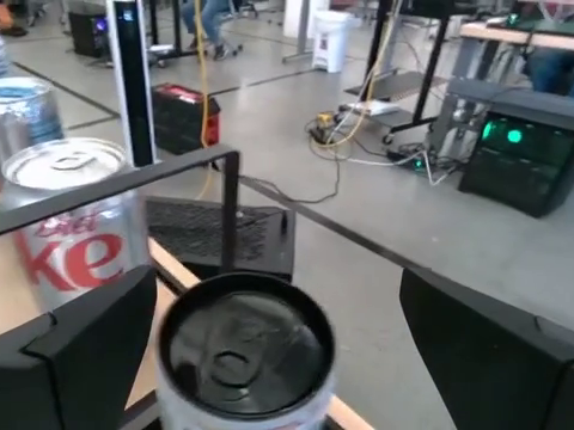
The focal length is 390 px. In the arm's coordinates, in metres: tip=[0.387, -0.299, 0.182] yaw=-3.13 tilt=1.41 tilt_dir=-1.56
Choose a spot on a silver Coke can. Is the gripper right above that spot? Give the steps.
Silver Coke can: at (85, 245)
Spot straight below the gripper: (277, 334)
Offset right in the image ≈ -0.083 m
Offset up in the image ≈ 0.059 m
Image right, in the arm's axes = (cos(yaw), sin(yaw)) = (cos(-3.13), sin(-3.13)) = (-1.000, -0.012)
Image up, in the arm's axes = (-sin(yaw), cos(yaw)) = (0.012, -1.000)
Move = offset right × image right + offset up × image up = -0.083 × (-1.000, -0.012) + 0.059 × (0.012, -1.000) = (0.084, -0.058) m
Goal = tip + move = (0.387, -0.299) + (0.084, -0.058) = (0.471, -0.357) m
Distance to move = √(0.084² + (-0.058)²) = 0.102 m
Lined up (within 0.02 m)? 0.102 ≥ 0.02, so no
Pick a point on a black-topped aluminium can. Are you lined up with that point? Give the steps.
Black-topped aluminium can: at (246, 342)
Spot straight below the gripper: (277, 334)
Offset right in the image ≈ -0.009 m
Offset up in the image ≈ -0.003 m
Image right, in the arm's axes = (cos(yaw), sin(yaw)) = (cos(-3.13), sin(-3.13)) = (-1.000, -0.012)
Image up, in the arm's axes = (-sin(yaw), cos(yaw)) = (0.012, -1.000)
Move = offset right × image right + offset up × image up = -0.009 × (-1.000, -0.012) + (-0.003) × (0.012, -1.000) = (0.009, 0.003) m
Goal = tip + move = (0.387, -0.299) + (0.009, 0.003) = (0.396, -0.296) m
Distance to move = √(0.009² + 0.003²) = 0.009 m
Lined up (within 0.02 m)? 0.009 < 0.02, so yes
